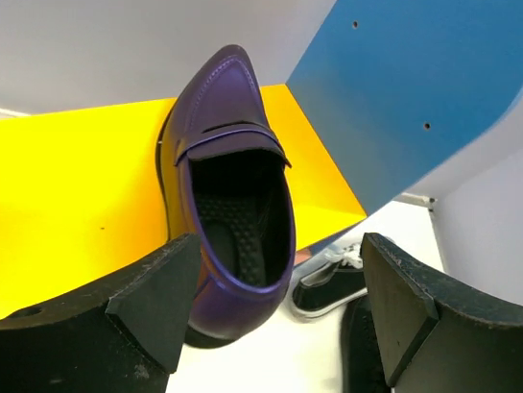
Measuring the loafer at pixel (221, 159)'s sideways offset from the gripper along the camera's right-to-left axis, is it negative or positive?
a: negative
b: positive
b: positive
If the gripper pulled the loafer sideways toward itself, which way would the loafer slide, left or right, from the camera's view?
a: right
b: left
a: right
